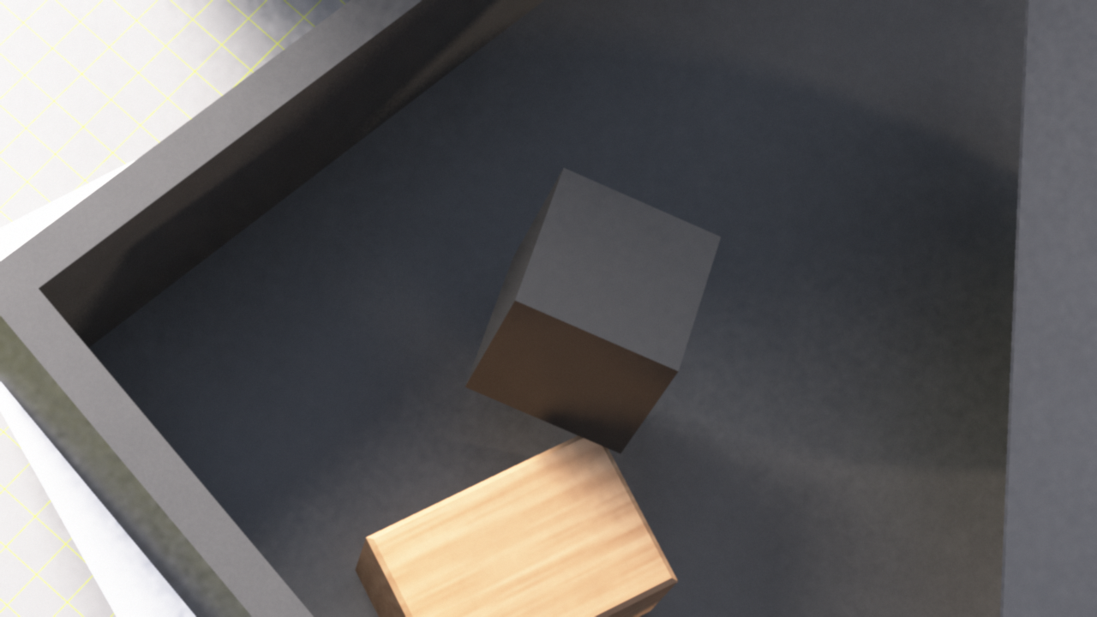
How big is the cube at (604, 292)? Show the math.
Physical span ≈ 5.4 cm
Opposite edges: (549, 423), (643, 203)
Apparent span = √((643 - 549)² + (423 - 203)²) = 239 px
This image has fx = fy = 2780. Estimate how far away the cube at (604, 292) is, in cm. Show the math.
Distance from the camera = focal length · physical span / apparent span = 2780 · 5.4 / 239 = 62.8 cm
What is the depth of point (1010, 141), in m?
0.70
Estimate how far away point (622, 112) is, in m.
0.69
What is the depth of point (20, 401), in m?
0.65
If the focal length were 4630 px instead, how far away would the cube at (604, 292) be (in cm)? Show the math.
Distance from the camera = focal length · physical span / apparent span = 4630 · 5.4 / 239 = 104.6 cm
